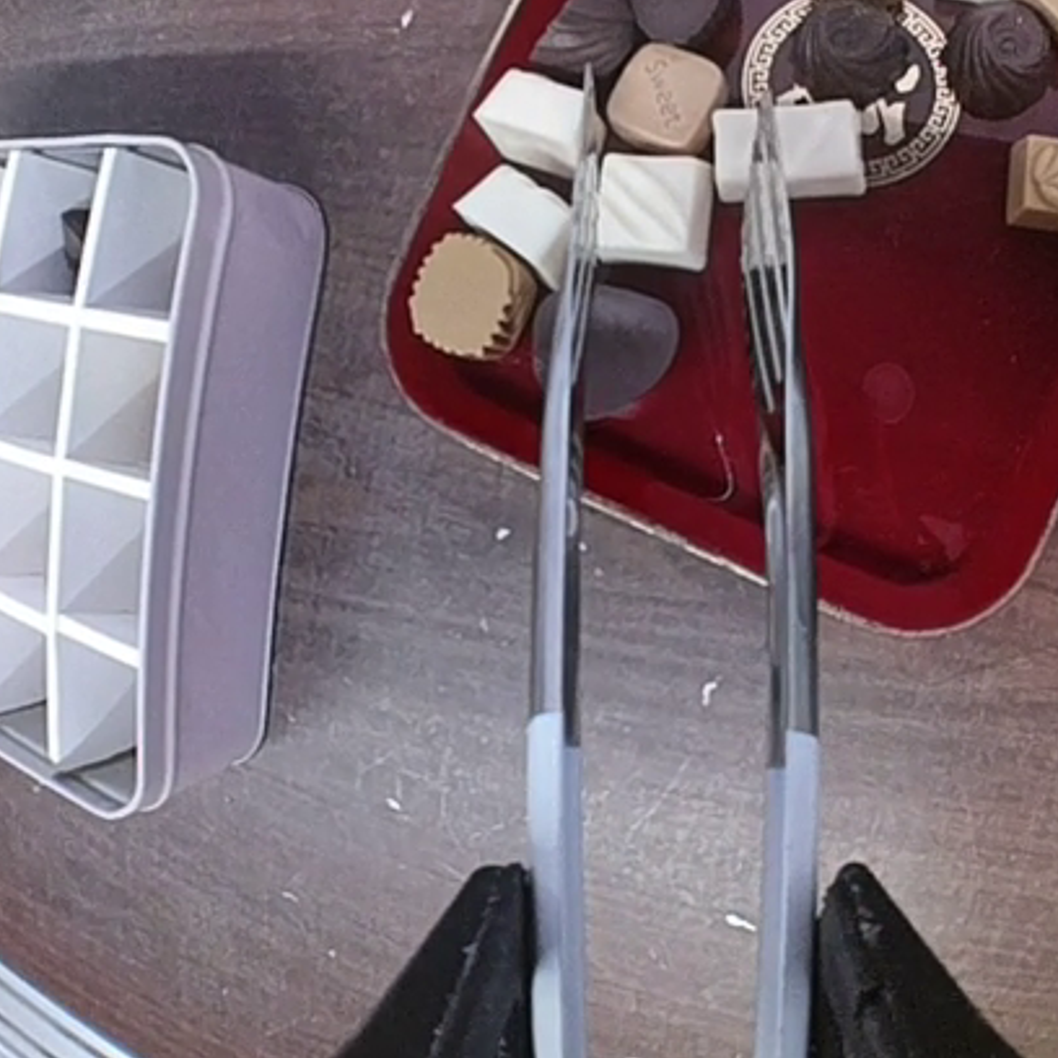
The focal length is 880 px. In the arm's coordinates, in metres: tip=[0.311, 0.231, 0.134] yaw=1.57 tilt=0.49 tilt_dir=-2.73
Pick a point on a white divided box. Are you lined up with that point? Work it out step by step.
White divided box: pixel (14, 512)
Spot straight below the gripper: (773, 665)
Gap right in the picture ≈ -0.227 m
Gap up in the picture ≈ 0.037 m
Picture right, in the arm's axes = (cos(yaw), sin(yaw)) = (cos(1.57), sin(1.57)) = (0.001, 1.000)
Picture up, in the arm's axes = (-sin(yaw), cos(yaw)) = (-1.000, 0.001)
Move = gap right * picture right + gap up * picture up = -0.227 * (0.001, 1.000) + 0.037 * (-1.000, 0.001) = (-0.037, -0.227) m
Target = tip + move = (0.311, 0.231) + (-0.037, -0.227) = (0.274, 0.004) m
Distance to move = sqrt((-0.037)^2 + (-0.227)^2) = 0.230 m
Lined up (within 0.02 m)? 0.230 >= 0.02, so no
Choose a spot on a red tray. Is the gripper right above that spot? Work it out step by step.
Red tray: pixel (965, 335)
Spot straight below the gripper: (773, 665)
Gap right in the picture ≈ 0.049 m
Gap up in the picture ≈ 0.081 m
Picture right, in the arm's axes = (cos(yaw), sin(yaw)) = (cos(1.57), sin(1.57)) = (0.001, 1.000)
Picture up, in the arm's axes = (-sin(yaw), cos(yaw)) = (-1.000, 0.001)
Move = gap right * picture right + gap up * picture up = 0.049 * (0.001, 1.000) + 0.081 * (-1.000, 0.001) = (-0.081, 0.049) m
Target = tip + move = (0.311, 0.231) + (-0.081, 0.049) = (0.230, 0.280) m
Distance to move = sqrt((-0.081)^2 + 0.049^2) = 0.095 m
Lined up (within 0.02 m)? 0.095 >= 0.02, so no
